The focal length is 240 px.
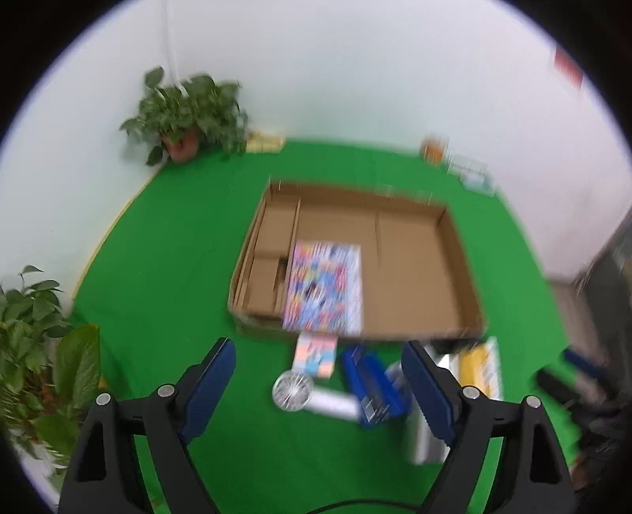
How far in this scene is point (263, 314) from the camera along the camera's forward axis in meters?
0.382

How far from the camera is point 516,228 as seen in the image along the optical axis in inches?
25.68

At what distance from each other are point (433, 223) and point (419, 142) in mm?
448

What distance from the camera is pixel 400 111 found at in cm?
71.5

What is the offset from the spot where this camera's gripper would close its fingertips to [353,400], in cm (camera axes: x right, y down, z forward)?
(5.6, 16.4, 20.6)

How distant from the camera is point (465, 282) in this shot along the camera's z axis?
0.438 m

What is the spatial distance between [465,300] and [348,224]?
32.3 centimetres

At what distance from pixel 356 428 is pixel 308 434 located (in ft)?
0.255

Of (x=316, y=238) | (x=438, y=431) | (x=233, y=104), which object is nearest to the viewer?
(x=438, y=431)

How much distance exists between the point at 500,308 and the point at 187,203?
88.7 centimetres

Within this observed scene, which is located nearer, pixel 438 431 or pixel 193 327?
pixel 438 431

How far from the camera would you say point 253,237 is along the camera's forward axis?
467mm

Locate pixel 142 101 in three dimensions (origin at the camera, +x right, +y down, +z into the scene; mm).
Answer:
(-599, -585, 506)

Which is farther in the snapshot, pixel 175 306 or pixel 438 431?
pixel 175 306

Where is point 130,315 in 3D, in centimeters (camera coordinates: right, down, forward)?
(-41.0, 9.5, 41.3)

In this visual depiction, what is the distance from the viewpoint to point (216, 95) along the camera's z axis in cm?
60.9

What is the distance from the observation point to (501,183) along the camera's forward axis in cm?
86.1

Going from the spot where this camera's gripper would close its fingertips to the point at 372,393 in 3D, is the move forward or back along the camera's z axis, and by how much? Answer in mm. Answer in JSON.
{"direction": "forward", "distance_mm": 195}

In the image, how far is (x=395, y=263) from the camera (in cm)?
52.0

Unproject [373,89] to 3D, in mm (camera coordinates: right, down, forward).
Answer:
(200, -644, 662)

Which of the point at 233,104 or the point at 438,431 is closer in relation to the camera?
the point at 438,431

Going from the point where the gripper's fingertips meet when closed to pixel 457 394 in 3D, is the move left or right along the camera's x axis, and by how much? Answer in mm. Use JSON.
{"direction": "right", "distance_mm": 52}

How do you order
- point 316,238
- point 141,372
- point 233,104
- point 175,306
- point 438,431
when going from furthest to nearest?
1. point 233,104
2. point 316,238
3. point 175,306
4. point 141,372
5. point 438,431

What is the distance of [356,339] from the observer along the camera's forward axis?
378 mm

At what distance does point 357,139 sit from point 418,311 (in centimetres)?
70.9

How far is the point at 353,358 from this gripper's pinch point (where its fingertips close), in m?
0.266

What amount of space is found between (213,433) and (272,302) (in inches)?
10.47
